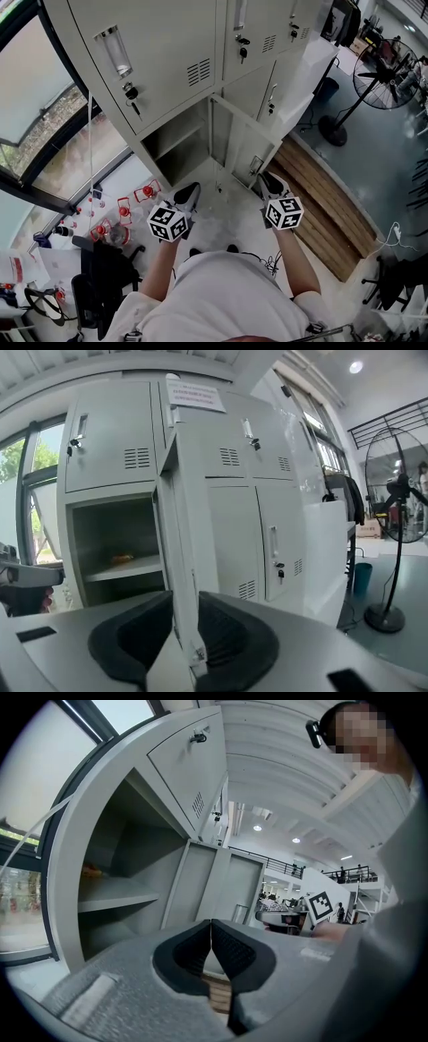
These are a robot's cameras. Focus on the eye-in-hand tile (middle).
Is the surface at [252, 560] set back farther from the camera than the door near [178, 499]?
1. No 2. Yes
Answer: 2
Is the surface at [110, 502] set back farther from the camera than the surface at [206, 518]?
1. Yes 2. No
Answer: 1
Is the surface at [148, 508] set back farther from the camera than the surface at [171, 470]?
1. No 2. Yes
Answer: 2
